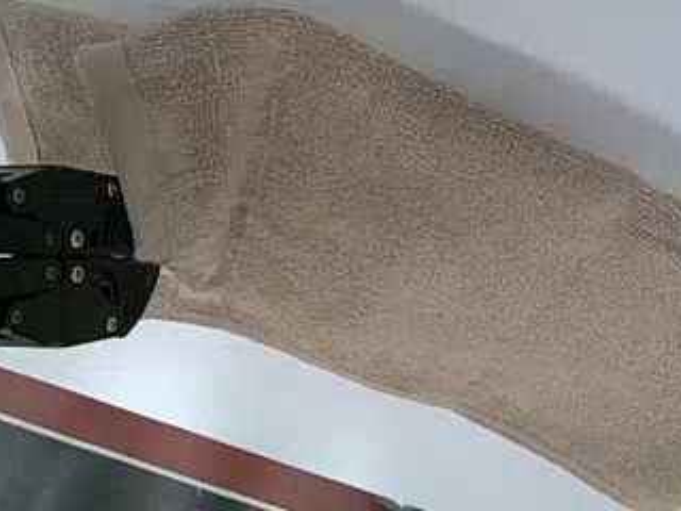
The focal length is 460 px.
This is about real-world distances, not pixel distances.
Between the point at (137, 388) and the point at (286, 341), the distance is 159 millimetres.
Between the point at (328, 439) and the point at (118, 431), the distance is 2470 millimetres.
Between the point at (18, 401) and the point at (75, 429), the distance is 335 millimetres.
Of the two, the point at (328, 439) and the point at (118, 431), the farther is the point at (118, 431).
